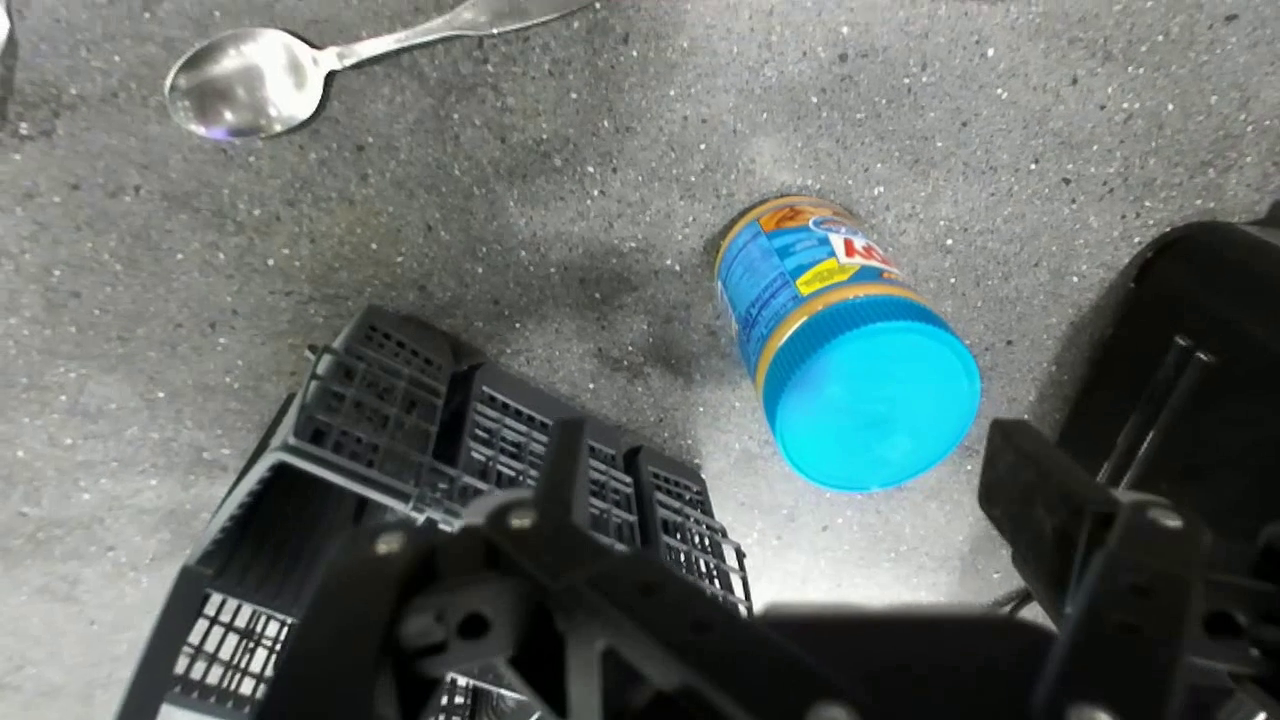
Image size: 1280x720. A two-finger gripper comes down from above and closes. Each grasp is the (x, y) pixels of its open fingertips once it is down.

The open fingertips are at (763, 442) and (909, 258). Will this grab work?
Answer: Yes

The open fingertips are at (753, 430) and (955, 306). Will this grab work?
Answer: Yes

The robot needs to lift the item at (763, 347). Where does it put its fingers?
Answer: [[745, 428], [958, 300]]

